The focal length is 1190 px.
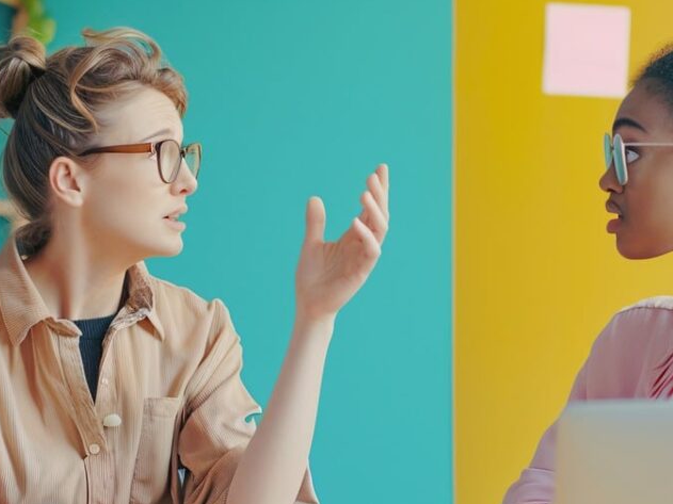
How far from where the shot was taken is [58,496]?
171 cm

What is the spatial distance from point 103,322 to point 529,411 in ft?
4.81

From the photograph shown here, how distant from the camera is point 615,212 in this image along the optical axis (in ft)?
5.78

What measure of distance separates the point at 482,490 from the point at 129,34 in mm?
1583

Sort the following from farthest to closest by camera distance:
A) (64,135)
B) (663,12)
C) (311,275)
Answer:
1. (663,12)
2. (64,135)
3. (311,275)

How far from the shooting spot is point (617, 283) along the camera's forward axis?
299 centimetres

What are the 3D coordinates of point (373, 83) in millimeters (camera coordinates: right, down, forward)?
(97, -436, 3092)

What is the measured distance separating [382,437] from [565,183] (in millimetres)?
800

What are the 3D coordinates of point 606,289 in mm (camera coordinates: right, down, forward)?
(684, 95, 2996)

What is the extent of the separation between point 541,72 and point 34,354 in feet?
5.60

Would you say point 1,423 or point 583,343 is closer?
point 1,423

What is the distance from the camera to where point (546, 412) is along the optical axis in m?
3.01

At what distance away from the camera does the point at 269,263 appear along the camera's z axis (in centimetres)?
311

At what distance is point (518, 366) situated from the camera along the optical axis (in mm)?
3026

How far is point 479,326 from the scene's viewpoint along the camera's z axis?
3040 mm

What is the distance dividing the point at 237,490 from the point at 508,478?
1512 millimetres

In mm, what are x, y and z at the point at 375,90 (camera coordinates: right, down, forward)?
(103, -419, 3092)

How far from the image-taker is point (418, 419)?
303 cm

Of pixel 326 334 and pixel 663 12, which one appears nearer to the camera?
pixel 326 334

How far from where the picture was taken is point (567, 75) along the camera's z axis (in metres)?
3.02

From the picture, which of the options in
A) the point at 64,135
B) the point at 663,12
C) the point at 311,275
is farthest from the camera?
the point at 663,12

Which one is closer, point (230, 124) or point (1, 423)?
point (1, 423)

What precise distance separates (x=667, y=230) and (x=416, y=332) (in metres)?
1.42
